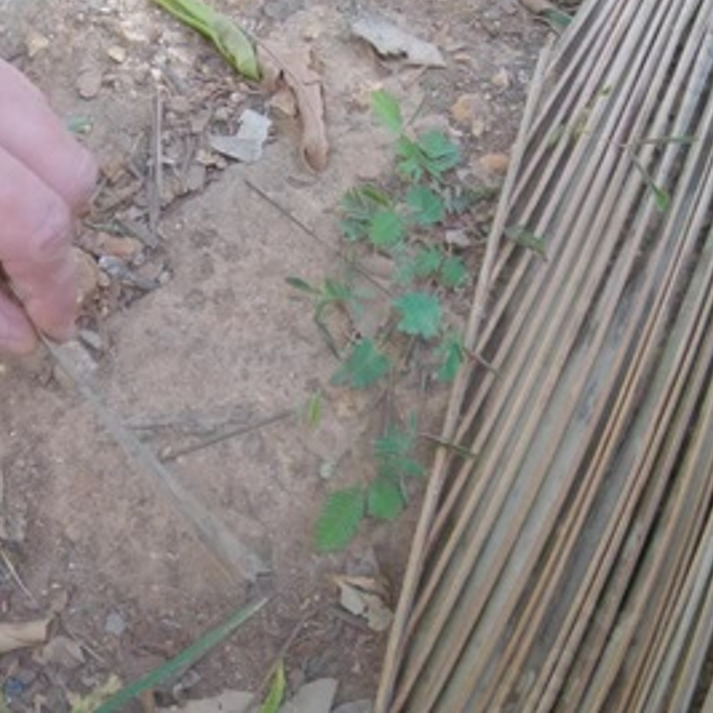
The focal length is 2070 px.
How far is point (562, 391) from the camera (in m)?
0.805
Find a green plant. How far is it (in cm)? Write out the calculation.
Position in the image: (407, 311)
Endpoints: (343, 546), (396, 102)
Size in pixels = √((396 - 343)² + (546 - 102)²) = 447 px
Actual size ≈ 18.0 cm
Depth = focal length × actual size / size in pixels = 2070 × 18.0 / 447 = 83.4 cm
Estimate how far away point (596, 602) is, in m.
0.766
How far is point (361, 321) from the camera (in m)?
0.829
